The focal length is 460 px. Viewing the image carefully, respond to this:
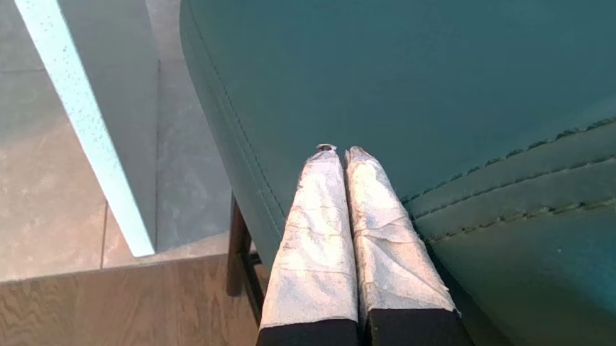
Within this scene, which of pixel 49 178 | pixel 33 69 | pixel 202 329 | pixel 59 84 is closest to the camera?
pixel 59 84

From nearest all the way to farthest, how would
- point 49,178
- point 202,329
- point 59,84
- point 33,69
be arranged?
1. point 59,84
2. point 202,329
3. point 49,178
4. point 33,69

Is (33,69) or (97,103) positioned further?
(33,69)

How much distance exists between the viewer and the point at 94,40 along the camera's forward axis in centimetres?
60.8

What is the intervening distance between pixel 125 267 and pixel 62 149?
1.185 feet

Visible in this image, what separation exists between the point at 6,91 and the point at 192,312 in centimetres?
78.7

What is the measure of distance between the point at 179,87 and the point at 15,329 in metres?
0.673

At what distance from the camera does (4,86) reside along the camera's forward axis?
116.0cm

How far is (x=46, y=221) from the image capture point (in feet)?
3.010

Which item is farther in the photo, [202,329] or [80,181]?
[80,181]

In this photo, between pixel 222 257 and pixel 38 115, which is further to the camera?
pixel 38 115

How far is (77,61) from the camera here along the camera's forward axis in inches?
21.10

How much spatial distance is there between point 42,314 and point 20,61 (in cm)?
76.3

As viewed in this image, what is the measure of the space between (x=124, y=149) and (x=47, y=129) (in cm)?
49.0

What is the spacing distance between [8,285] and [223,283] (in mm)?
392

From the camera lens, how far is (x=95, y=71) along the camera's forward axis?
1.968ft

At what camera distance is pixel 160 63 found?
1.257 meters

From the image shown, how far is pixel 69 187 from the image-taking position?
0.977m

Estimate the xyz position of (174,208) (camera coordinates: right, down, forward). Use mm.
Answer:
(-278, 74, 961)

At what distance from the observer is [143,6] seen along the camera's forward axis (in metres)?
1.065

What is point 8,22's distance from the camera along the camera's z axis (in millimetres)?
1338

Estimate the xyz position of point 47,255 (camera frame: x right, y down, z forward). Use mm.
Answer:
(-497, 158, 869)

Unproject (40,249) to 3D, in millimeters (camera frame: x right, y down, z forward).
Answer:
(-516, 147, 876)
